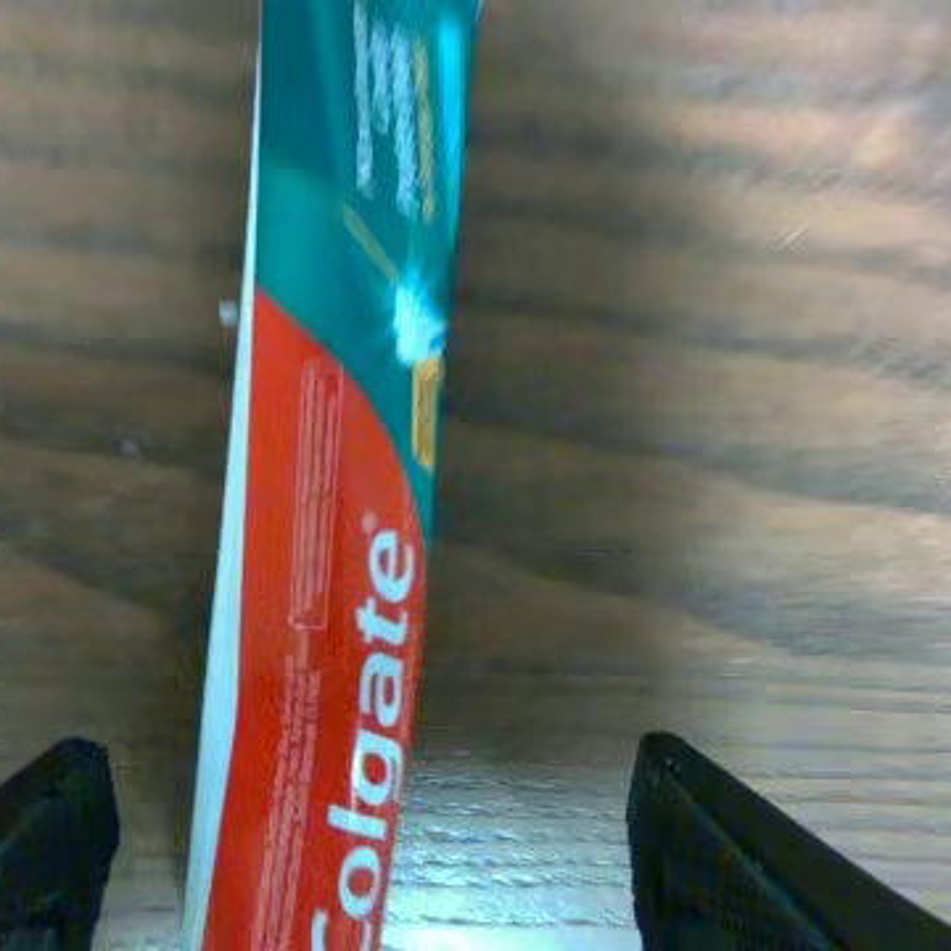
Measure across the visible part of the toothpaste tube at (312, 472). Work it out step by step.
Real size: about 2.0 cm
Edge pixels: (228, 465), (431, 483)
Size in the image = sqrt((431 - 228)^2 + (483 - 465)^2) = 204 px
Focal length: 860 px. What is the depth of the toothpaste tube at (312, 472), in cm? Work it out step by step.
Distance from the camera = focal length * real size / size in the image = 860 * 2.0 / 204 = 8.4 cm
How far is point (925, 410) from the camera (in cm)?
11.0
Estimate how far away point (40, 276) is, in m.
0.105
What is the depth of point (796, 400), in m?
0.109
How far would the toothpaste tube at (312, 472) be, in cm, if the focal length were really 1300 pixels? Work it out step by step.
Distance from the camera = focal length * real size / size in the image = 1300 * 2.0 / 204 = 12.7 cm
